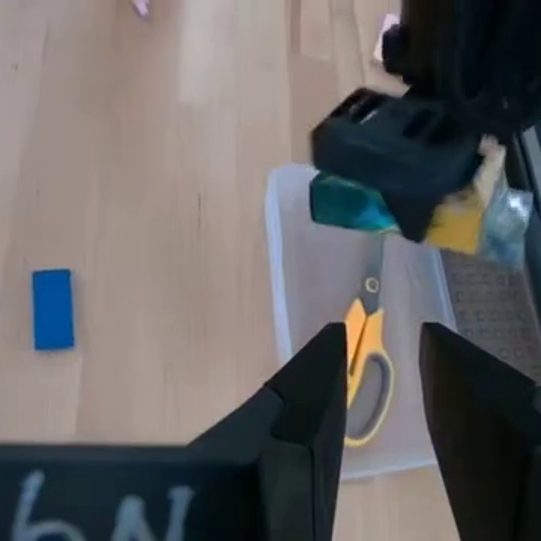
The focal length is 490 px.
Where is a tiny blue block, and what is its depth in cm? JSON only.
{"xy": [51, 280], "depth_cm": 29.1}
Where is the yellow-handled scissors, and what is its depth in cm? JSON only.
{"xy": [365, 313], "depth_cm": 37.5}
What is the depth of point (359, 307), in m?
0.373
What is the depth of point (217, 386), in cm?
31.3
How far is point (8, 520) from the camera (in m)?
0.033
